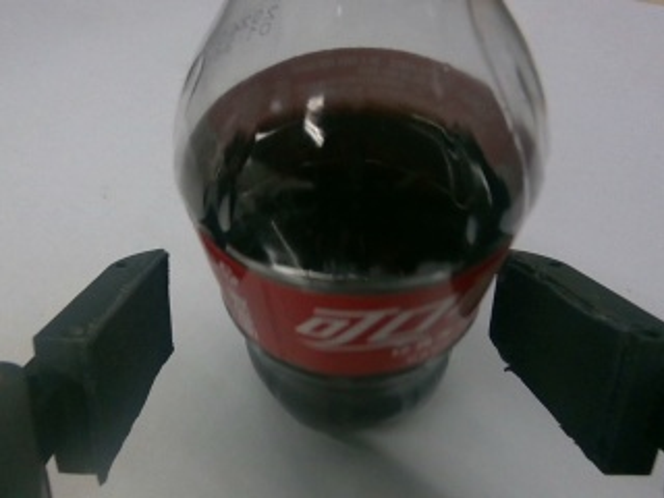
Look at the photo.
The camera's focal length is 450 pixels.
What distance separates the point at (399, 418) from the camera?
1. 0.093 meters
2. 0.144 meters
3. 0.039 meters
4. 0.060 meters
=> 2.
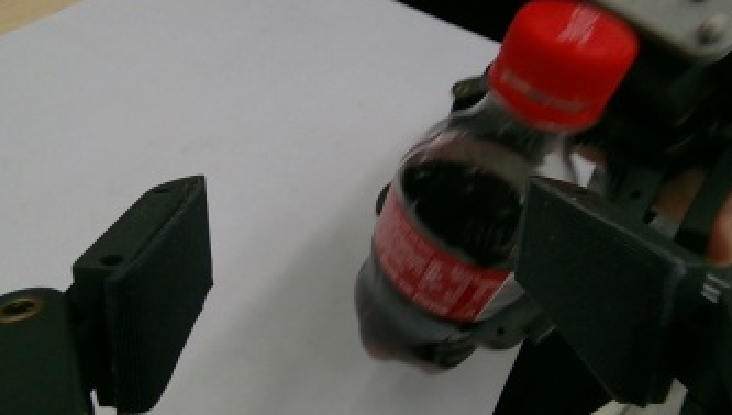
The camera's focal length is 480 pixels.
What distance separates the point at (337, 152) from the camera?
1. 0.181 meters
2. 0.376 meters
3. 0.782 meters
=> 2.
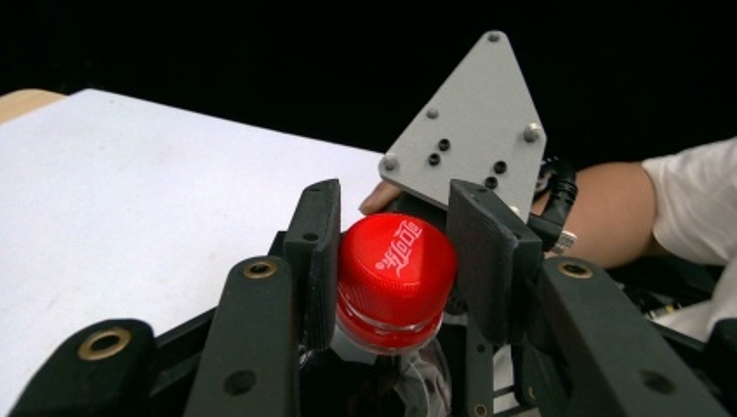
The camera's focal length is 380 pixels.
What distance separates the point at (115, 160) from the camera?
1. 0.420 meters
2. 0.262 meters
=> 1.
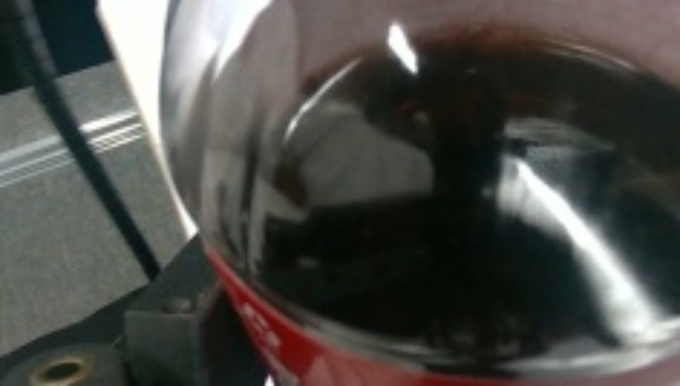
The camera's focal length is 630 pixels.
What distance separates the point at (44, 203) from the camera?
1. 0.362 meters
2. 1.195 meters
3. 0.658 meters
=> 2.
